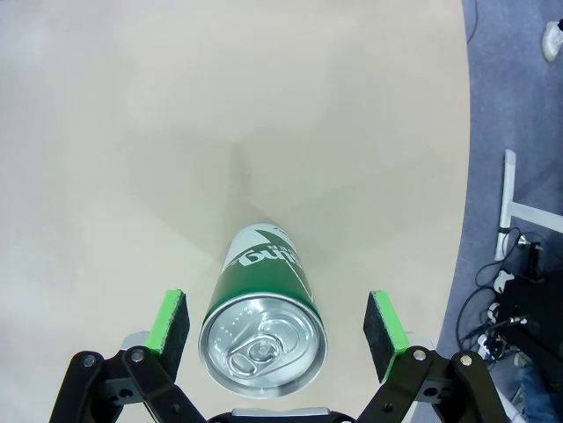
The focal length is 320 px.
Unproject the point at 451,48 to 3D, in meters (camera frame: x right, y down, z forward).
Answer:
(0.151, -0.149, 0.228)

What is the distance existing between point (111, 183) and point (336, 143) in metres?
0.18

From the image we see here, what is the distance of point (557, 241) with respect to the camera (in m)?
1.21

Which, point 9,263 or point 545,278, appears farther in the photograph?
point 545,278

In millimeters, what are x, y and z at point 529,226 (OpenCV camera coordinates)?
(1150, 44, 1172)

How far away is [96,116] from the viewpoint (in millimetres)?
224

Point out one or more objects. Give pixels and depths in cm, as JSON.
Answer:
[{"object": "green can", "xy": [262, 265], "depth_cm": 14.9}]

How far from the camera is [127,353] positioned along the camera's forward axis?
0.09 m

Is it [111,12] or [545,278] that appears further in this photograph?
[545,278]

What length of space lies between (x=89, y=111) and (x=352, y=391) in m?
0.36

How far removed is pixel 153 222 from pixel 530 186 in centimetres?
154.2

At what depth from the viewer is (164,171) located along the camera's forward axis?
0.23m

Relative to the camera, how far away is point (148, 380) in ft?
0.25

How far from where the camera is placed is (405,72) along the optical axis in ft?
0.76

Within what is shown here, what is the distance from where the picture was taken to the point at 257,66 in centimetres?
22.4

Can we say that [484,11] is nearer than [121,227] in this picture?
No

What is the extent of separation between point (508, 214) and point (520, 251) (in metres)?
0.23

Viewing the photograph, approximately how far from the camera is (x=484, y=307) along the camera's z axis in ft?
4.10
